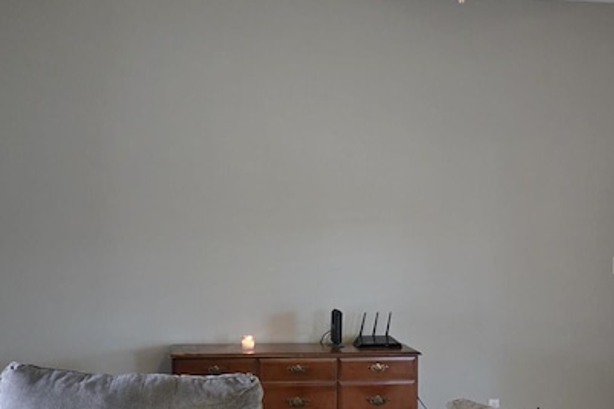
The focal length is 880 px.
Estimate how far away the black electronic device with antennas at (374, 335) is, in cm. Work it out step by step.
Edge pixels: (353, 344), (401, 344)
Physical size: about 27.9 cm
Size in pixels = 401 - 353 = 48 px
Distance = focal length * physical size / size in pixels = 880 * 27.9 / 48 = 511.5 cm
